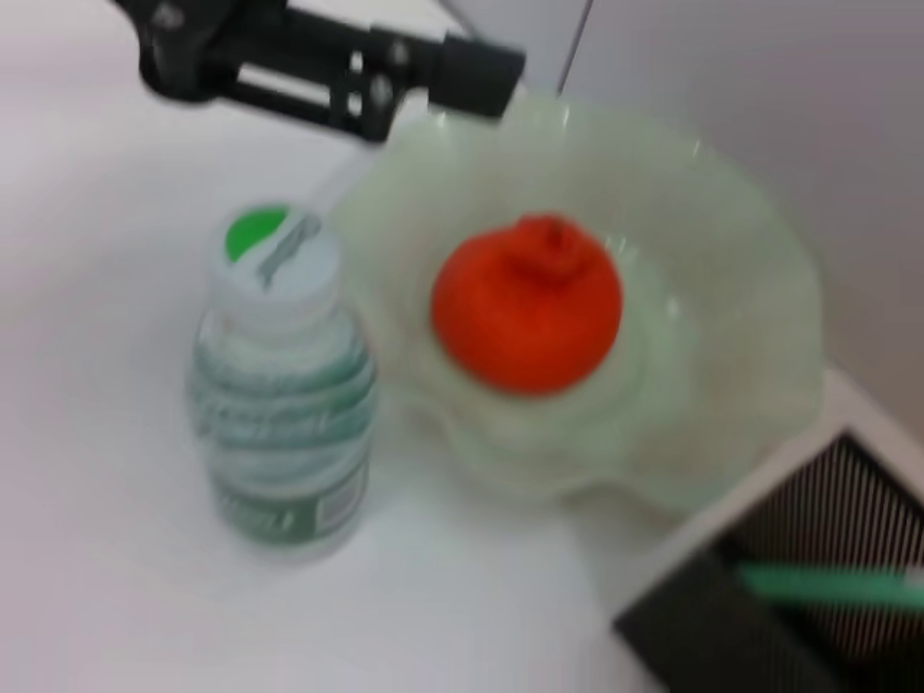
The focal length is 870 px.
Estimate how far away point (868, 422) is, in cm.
42.9
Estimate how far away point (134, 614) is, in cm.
32.9
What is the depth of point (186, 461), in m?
0.362
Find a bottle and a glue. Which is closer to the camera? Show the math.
Bottle: pixel (282, 419), depth ≈ 24.6 cm
Glue: pixel (836, 585), depth ≈ 31.8 cm
Comparison: 24.6 < 31.8
Closer: bottle
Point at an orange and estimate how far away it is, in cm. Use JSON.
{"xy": [529, 303], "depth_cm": 36.8}
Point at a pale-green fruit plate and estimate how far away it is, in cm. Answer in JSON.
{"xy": [721, 259], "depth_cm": 42.2}
